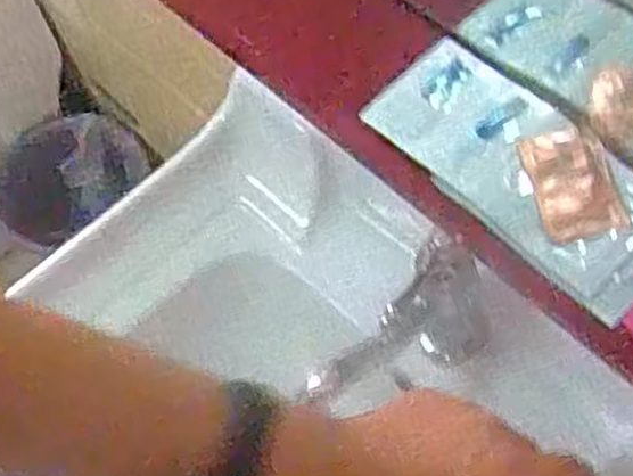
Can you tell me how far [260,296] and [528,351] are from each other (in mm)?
258

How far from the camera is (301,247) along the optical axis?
2.622ft

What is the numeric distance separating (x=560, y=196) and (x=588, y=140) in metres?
0.041

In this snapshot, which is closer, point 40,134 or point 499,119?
point 499,119

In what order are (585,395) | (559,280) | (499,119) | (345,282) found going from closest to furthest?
(559,280) → (499,119) → (585,395) → (345,282)

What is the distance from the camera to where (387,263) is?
2.586ft

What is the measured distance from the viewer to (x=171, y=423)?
44.5 centimetres

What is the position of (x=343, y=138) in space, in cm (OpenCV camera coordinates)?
(1.7, -6.1, 51.9)

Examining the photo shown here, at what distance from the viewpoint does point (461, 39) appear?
52.6 centimetres

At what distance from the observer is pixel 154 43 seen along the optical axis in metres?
1.392

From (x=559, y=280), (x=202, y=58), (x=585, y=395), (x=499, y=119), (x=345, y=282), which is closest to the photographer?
(x=559, y=280)

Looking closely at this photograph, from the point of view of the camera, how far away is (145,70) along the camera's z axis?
1.419 meters

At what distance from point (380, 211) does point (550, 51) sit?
299mm

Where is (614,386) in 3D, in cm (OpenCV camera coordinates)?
(24.9, 12.4, 67.8)

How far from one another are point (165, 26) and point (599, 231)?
41.69 inches

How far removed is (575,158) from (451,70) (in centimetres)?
9.5

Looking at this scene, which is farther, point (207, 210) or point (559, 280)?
point (207, 210)

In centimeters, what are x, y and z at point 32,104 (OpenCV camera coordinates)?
(-46.6, -21.8, 142.7)

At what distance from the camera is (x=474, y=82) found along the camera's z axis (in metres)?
0.509

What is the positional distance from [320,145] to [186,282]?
0.182m

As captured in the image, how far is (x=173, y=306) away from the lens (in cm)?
79.8

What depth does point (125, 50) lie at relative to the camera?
140.1 cm

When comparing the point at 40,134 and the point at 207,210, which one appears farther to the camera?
the point at 40,134
